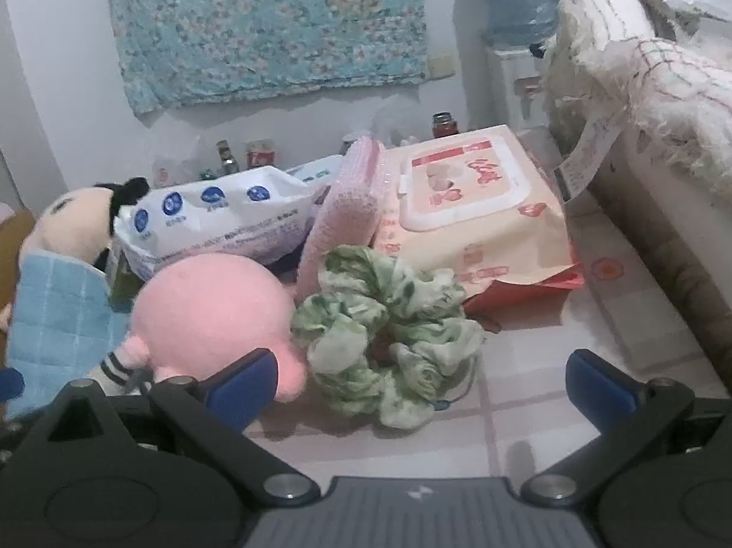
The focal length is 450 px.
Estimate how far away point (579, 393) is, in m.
0.114
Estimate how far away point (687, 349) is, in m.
0.192
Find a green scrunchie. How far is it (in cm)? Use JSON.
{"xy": [389, 336], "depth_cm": 21.4}
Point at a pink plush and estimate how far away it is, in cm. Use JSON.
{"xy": [213, 313], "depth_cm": 19.7}
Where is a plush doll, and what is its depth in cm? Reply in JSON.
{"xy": [71, 222], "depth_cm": 30.4}
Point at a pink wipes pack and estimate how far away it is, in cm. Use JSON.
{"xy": [467, 222], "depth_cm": 24.5}
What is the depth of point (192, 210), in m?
0.231
